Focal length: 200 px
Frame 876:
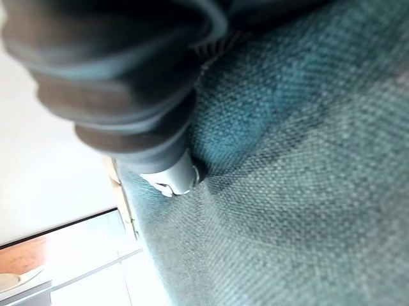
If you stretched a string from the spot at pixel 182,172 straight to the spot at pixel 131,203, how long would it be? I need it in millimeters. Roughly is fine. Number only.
73
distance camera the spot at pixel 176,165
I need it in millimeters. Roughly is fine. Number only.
89
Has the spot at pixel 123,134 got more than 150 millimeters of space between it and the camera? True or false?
False.
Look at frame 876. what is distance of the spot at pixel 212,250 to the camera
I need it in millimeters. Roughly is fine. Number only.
101
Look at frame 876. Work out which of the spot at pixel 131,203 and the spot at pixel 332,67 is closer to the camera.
spot at pixel 332,67
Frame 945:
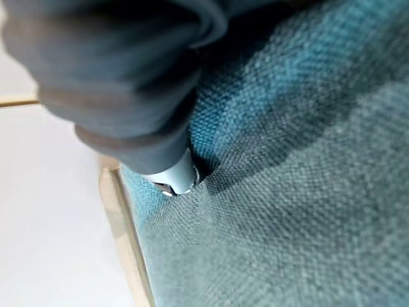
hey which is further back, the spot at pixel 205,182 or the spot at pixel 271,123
spot at pixel 205,182
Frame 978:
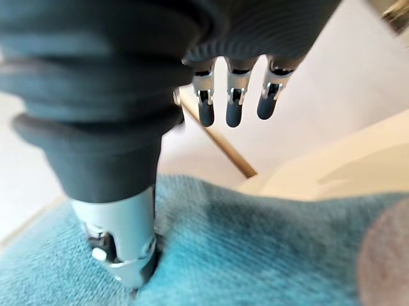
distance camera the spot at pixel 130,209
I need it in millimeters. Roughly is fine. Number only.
69
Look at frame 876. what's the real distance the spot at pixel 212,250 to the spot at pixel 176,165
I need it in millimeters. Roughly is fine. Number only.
48
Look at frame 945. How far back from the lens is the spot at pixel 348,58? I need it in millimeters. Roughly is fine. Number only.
67
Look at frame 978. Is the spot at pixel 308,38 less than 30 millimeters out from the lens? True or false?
False.
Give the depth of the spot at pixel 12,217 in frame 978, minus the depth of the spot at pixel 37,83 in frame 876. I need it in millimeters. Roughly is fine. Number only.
476
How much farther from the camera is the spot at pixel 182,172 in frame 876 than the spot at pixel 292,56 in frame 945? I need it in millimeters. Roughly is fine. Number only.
28
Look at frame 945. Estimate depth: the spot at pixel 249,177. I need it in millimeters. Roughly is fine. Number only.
94
